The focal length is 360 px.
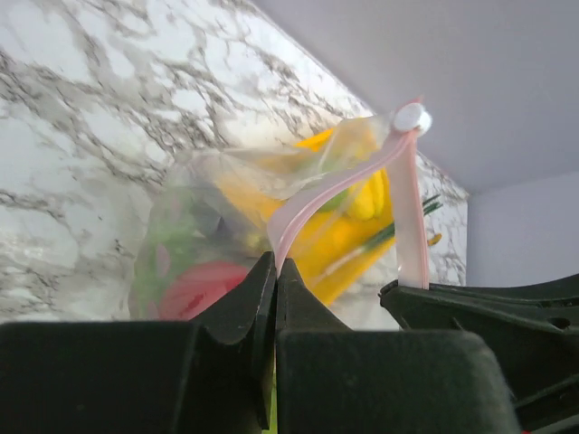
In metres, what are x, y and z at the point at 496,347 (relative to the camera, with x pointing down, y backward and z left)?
(0.064, -0.177, -0.103)

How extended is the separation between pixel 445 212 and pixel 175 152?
0.745m

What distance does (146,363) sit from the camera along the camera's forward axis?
32 mm

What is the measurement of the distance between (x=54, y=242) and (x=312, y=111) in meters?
0.491

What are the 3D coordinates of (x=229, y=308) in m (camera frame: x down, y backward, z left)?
(0.022, -0.088, 0.016)

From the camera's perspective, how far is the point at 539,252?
0.878 m

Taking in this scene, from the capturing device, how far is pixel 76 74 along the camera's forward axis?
17.08 inches

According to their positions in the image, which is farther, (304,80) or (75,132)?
(304,80)

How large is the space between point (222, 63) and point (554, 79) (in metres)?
0.614

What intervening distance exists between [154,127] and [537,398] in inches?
19.33

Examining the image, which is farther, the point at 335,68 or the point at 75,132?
the point at 335,68

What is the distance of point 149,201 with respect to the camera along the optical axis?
1.521 feet

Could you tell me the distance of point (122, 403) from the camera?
0.098ft

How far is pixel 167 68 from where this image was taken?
1.685ft

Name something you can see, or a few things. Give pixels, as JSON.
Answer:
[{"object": "pink zipper", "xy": [313, 203]}]

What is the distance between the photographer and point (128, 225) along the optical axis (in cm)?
44.1

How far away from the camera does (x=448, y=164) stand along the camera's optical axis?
3.186 ft

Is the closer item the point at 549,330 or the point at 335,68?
the point at 549,330
